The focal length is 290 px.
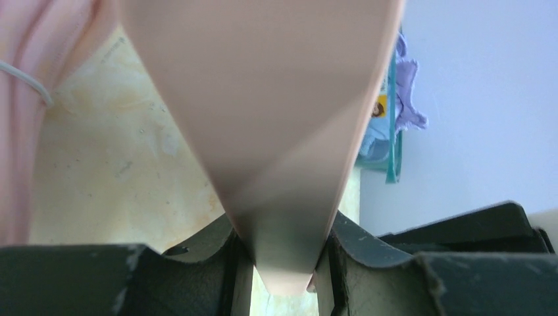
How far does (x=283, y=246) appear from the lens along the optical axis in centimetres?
9.7

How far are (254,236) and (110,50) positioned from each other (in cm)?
11.3

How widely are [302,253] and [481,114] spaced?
71.5 cm

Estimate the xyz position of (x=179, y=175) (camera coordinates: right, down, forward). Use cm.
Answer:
(-6.3, 1.1, 17.2)

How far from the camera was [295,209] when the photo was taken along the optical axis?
0.241 feet

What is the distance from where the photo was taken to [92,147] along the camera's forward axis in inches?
4.97

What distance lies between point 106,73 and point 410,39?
0.755 metres

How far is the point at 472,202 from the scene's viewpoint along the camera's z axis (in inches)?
25.54

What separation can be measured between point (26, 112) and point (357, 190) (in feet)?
2.005

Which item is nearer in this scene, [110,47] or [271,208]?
[271,208]

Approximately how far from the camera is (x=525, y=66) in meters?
0.612

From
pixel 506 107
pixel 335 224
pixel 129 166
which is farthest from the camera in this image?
pixel 506 107

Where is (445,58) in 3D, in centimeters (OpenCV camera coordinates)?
(38.9, -23.9, 67.9)

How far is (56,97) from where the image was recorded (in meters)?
0.114

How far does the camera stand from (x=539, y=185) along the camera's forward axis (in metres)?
0.598

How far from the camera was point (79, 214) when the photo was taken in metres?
0.121

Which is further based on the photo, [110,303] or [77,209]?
[77,209]

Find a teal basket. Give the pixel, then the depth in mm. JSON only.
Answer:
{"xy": [392, 131], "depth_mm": 504}
